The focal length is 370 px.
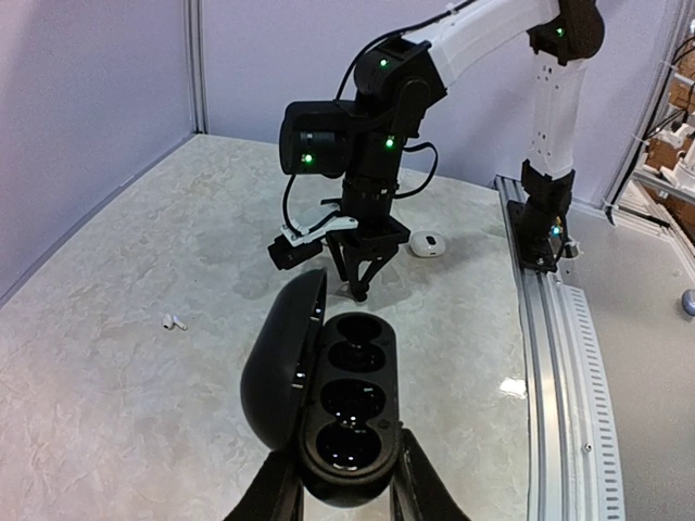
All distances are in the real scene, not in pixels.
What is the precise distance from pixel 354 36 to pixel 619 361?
744 mm

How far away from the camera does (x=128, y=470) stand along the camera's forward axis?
0.879 feet

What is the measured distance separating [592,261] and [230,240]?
2.069ft

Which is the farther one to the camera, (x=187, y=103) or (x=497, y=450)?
(x=187, y=103)

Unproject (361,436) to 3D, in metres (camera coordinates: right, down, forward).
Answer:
(0.004, 0.043, 0.080)

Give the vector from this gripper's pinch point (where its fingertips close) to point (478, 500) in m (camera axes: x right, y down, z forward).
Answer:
(0.126, 0.179, 0.188)

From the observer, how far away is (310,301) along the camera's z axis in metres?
0.10

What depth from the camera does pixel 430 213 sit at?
632mm

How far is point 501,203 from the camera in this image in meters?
0.69

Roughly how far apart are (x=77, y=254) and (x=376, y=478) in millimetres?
584

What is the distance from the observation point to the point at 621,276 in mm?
558

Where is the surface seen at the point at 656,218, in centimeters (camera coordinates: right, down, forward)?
(85.5, -10.2, 76.1)

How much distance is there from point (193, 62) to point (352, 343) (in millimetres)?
879

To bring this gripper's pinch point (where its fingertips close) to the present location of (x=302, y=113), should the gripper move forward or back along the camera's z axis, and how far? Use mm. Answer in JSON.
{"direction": "forward", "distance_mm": 217}

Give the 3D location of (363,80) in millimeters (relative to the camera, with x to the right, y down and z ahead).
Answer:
(18, -168, 327)

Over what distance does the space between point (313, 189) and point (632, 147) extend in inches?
27.47

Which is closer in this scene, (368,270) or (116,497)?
(116,497)

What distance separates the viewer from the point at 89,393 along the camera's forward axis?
0.32 meters

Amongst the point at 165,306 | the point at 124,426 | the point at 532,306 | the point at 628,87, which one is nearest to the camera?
the point at 124,426

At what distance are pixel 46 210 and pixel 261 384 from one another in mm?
624

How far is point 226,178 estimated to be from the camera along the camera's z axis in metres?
0.66

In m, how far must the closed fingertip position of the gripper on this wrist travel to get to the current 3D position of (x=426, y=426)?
0.29

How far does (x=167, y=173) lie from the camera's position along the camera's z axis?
667 mm

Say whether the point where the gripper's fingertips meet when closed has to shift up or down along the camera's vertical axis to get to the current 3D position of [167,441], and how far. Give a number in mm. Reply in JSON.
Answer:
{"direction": "down", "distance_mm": 126}

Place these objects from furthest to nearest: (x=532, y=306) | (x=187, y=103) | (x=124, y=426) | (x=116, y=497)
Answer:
(x=187, y=103) → (x=532, y=306) → (x=124, y=426) → (x=116, y=497)

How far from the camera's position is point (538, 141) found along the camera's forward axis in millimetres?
475

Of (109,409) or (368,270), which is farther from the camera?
(368,270)
